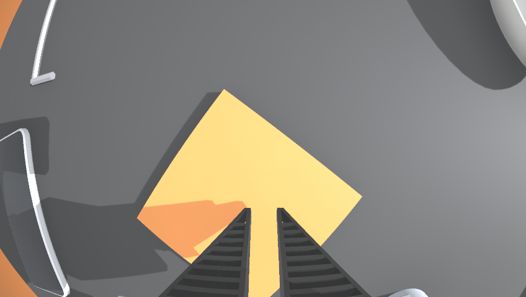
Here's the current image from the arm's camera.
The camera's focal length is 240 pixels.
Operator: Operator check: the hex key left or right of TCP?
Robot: left
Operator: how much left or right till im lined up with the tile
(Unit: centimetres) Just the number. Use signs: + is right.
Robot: -1.2
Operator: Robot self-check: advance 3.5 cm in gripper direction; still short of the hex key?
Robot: Yes.
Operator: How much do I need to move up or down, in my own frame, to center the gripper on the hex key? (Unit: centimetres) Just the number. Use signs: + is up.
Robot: +8.7
